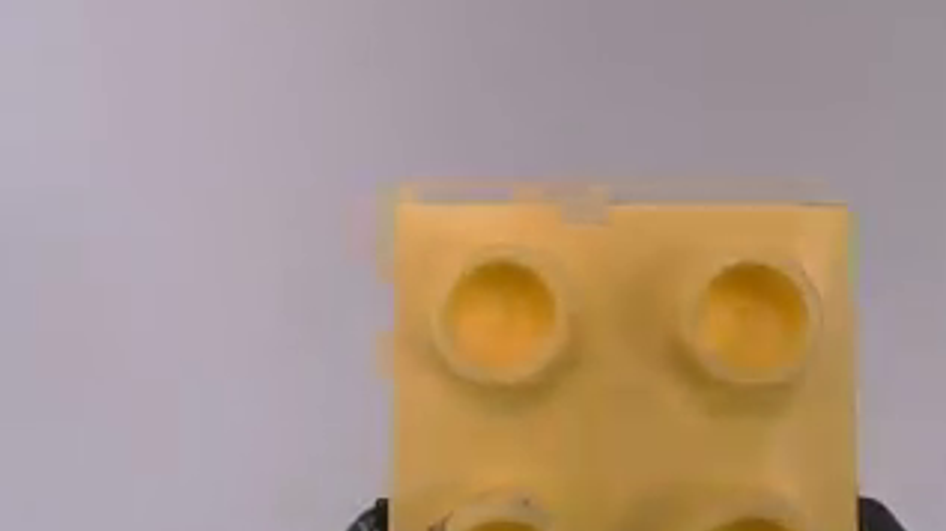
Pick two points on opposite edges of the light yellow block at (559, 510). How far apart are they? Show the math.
Physical size ≈ 3.2 cm
Edges: (392, 510), (854, 510)
Size in pixels = 854 − 392 = 462 px
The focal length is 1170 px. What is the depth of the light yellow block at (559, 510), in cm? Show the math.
Depth = focal length × physical size / size in pixels = 1170 × 3.2 / 462 = 8.1 cm
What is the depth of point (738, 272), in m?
0.080
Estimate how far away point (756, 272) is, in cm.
8.0
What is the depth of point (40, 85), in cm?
27.4
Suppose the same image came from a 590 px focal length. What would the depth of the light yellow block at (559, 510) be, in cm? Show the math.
Depth = focal length × physical size / size in pixels = 590 × 3.2 / 462 = 4.1 cm
